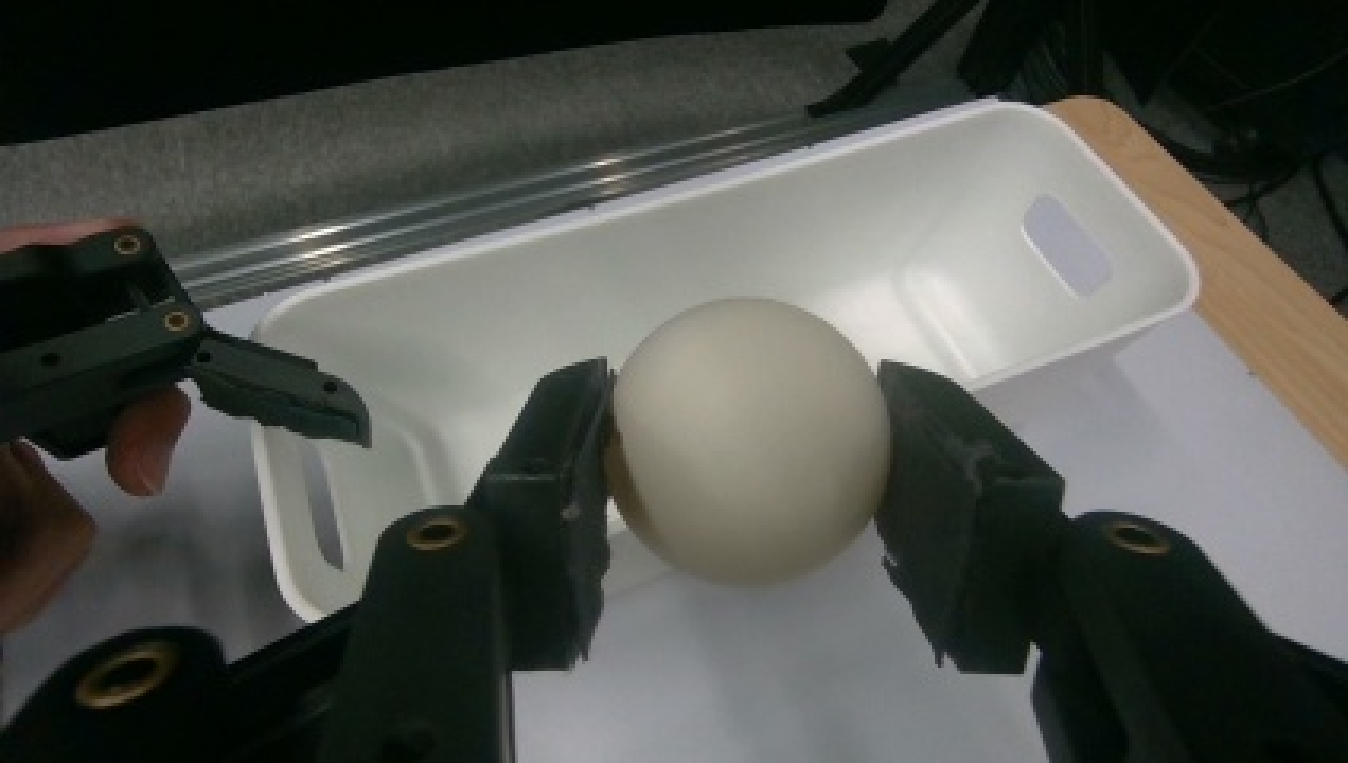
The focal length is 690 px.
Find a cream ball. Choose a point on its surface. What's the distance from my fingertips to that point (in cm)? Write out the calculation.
Where the fingertips would meet: pixel (727, 421), depth ~ 11.2 cm
Cream ball: pixel (748, 462), depth ~ 8.4 cm
Forward = object depth - fingertip depth = 8.4 - 11.2 = -2.8 cm
Right of the fingertips ~ 0.0 cm
Down from the fingertips ~ 0.3 cm
Total distance = sqrt(forward**2 + right**2 + down**2) = sqrt((-2.8)**2 + 0.0**2 + 0.3**2) = 2.8 cm
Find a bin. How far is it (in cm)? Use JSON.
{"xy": [891, 208], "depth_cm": 27.5}
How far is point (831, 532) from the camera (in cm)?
8.7
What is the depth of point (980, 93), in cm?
136.1
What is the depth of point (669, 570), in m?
0.252
